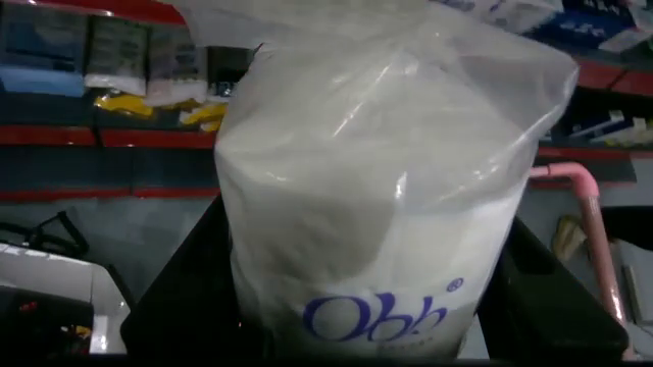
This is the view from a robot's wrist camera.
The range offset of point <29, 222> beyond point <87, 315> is 15.6cm.
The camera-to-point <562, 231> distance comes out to 172.5cm.
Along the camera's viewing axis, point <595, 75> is 58.3cm out.
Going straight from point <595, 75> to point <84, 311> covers 119.8cm.
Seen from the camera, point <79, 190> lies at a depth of 98.3cm.
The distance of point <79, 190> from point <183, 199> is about 29.1cm.
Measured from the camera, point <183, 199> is 113.3cm away.
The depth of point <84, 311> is 81.4cm.
